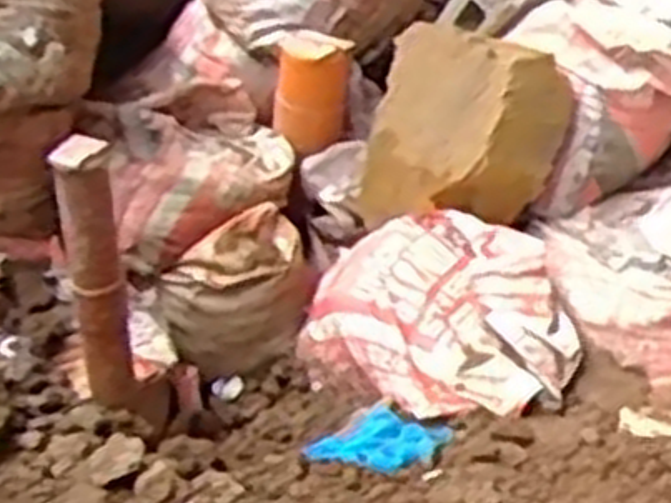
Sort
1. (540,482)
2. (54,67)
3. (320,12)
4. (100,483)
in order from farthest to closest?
(320,12), (54,67), (540,482), (100,483)

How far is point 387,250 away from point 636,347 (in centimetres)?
37.5

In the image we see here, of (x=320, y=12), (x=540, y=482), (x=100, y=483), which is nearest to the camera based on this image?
(x=100, y=483)

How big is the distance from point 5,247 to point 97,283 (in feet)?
1.171

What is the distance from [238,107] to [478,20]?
42.0 centimetres

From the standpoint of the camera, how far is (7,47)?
1691 millimetres

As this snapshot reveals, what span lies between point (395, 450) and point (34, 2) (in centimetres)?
80.9

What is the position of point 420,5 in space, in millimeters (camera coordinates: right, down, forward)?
(163, -471, 2405)

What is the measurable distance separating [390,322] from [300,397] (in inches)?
6.50

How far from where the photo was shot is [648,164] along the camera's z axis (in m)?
2.037

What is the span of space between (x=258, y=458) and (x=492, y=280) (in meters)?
0.425

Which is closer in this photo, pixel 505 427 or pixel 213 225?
pixel 505 427

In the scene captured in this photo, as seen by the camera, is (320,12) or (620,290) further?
(320,12)

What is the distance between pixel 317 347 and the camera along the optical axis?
1.813 m

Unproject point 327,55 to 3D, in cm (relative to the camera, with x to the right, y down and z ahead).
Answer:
(-1.4, -32.1, 205.6)

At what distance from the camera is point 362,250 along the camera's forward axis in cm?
185.5

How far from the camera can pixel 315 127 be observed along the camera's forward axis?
81.22 inches

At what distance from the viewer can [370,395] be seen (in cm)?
168.6

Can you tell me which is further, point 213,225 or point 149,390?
point 213,225

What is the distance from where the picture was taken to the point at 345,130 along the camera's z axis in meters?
2.119

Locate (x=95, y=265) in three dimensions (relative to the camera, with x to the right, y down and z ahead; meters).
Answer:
(-0.267, 0.016, 1.395)

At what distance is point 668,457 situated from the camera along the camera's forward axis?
160.5 centimetres

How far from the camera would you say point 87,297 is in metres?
1.403
